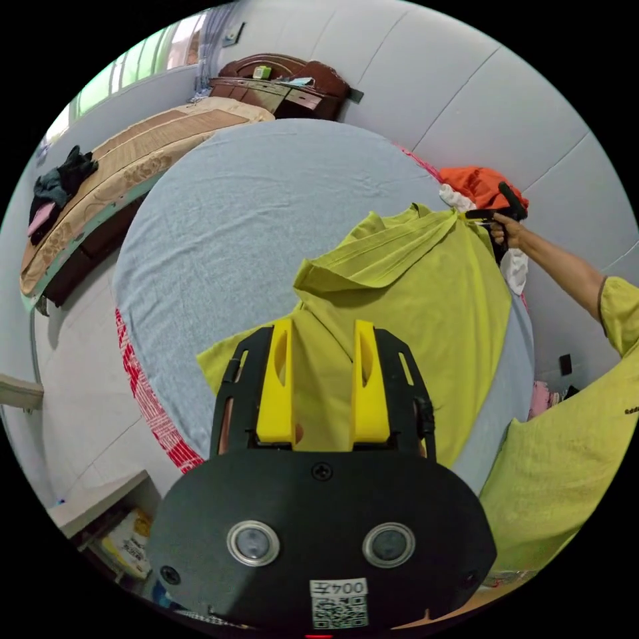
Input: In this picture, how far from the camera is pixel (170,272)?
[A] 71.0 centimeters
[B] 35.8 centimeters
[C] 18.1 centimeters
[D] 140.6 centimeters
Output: [C] 18.1 centimeters
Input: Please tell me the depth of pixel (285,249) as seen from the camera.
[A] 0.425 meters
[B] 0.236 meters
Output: [B] 0.236 meters
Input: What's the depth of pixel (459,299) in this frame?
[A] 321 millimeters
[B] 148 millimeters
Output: [A] 321 millimeters
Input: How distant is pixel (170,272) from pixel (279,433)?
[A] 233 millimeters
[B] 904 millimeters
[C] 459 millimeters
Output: [A] 233 millimeters
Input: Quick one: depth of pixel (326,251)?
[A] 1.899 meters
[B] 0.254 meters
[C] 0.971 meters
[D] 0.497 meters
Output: [B] 0.254 meters
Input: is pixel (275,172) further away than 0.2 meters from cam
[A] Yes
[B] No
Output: [A] Yes
